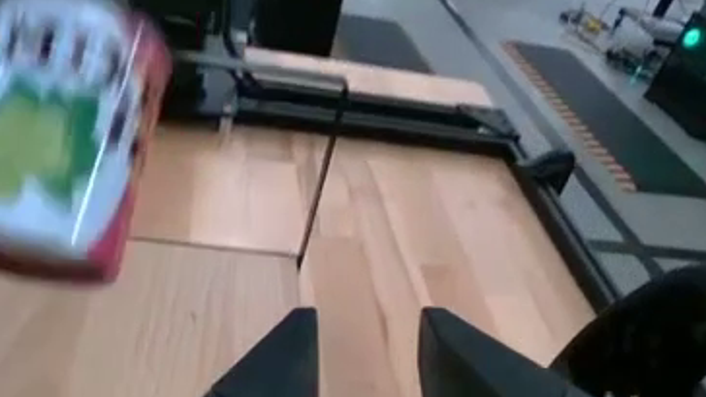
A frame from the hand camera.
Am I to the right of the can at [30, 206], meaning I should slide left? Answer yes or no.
yes
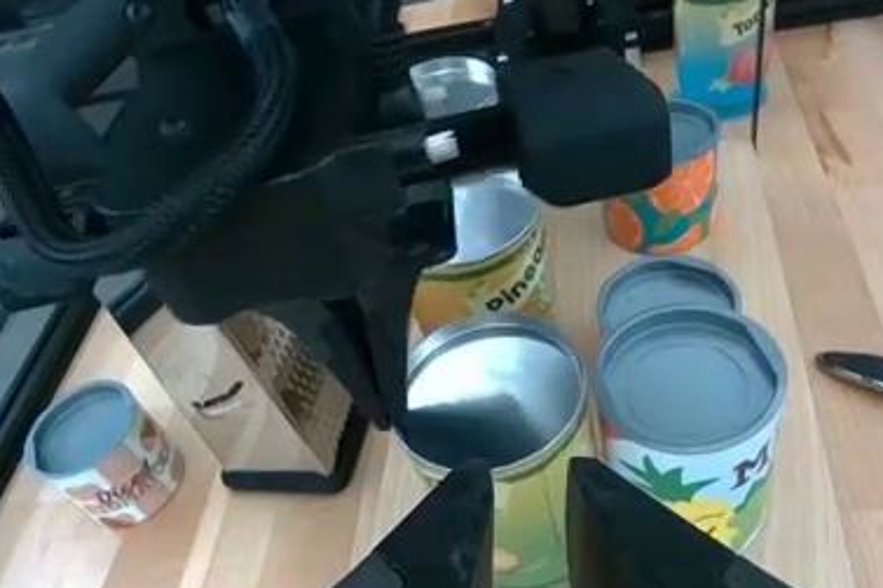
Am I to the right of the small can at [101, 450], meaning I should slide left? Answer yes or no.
yes
